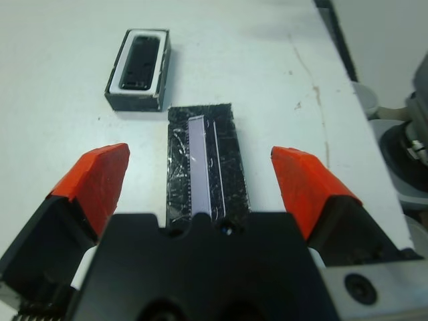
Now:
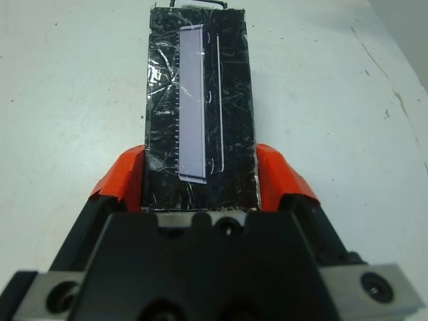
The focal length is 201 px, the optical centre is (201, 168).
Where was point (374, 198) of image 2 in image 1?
[265, 170]
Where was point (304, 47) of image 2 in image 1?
[238, 57]
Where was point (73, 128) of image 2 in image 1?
[50, 130]
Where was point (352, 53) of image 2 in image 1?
[282, 57]
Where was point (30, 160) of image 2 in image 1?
[21, 152]
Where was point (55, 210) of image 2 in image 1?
[34, 182]
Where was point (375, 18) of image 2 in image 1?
[318, 21]
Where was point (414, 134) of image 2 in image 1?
[322, 119]
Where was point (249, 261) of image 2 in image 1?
on the gripper
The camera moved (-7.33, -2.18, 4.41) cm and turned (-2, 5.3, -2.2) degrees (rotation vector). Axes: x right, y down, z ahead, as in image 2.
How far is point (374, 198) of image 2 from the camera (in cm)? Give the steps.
Match in image 1: (265, 170)
Lens distortion: small
Without the rotation = (265, 170) rotated by (2, -5.3, 2.2) degrees = (245, 165)
Shift in x = 245 - 374 = -129 px
Pixels from centre = 245 - 201 = 44 px
Depth = (focal length * move right - pixels from centre * move ahead) / shift = (201 * (-7.33) - 44 * 4.41) / (-129) = (-1473.33 - 194.04) / (-129) = -1667.37 / (-129) = 12.9 cm
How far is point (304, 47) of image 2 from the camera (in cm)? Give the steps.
Match in image 1: (238, 57)
Lens distortion: small
Without the rotation = (238, 57) rotated by (2, -5.3, 2.2) degrees = (224, 50)
Shift in x = 224 - 304 = -80 px
Pixels from centre = 224 - 201 = 23 px
Depth = (focal length * move right - pixels from centre * move ahead) / shift = (201 * (-7.33) - 23 * 4.41) / (-80) = (-1473.33 - 101.43) / (-80) = -1574.76 / (-80) = 19.7 cm
